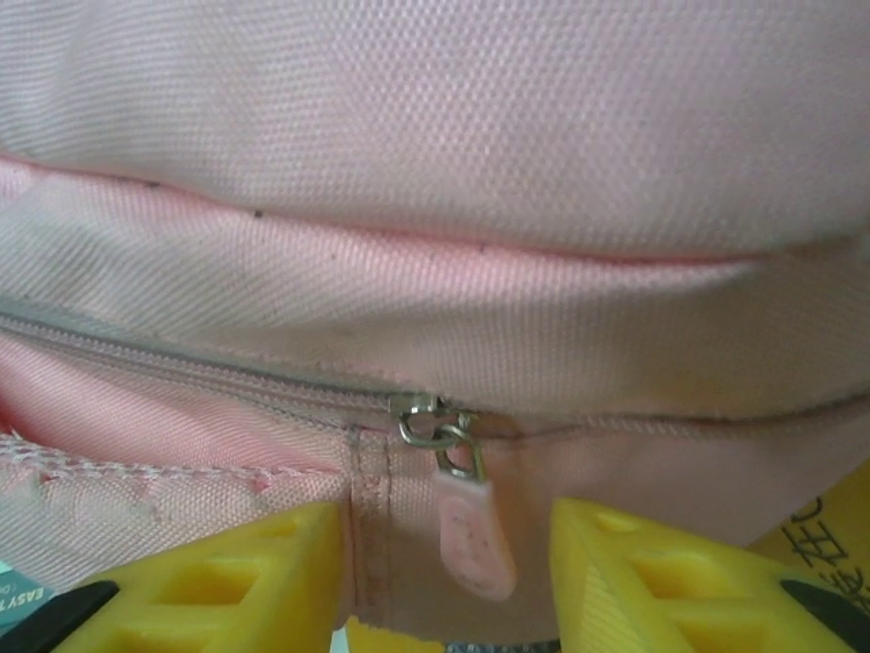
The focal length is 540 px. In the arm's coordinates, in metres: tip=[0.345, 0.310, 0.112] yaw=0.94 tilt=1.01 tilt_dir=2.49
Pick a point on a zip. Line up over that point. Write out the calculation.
Zip: at (203, 365)
Going straight down, the gripper lands at: (446, 530)
Offset right in the picture ≈ -0.040 m
Offset up in the picture ≈ 0.022 m
Picture right, in the arm's axes = (cos(yaw), sin(yaw)) = (cos(0.94), sin(0.94)) = (0.590, 0.808)
Picture up, in the arm's axes = (-sin(yaw), cos(yaw)) = (-0.808, 0.590)
Move = offset right × picture right + offset up × picture up = -0.040 × (0.590, 0.808) + 0.022 × (-0.808, 0.590) = (-0.041, -0.019) m
New position = tip + move = (0.345, 0.310) + (-0.041, -0.019) = (0.304, 0.291) m
Length of the move = √((-0.041)² + (-0.019)²) = 0.045 m
Lined up to begin with (within 0.02 m)? 0.045 ≥ 0.02, so no
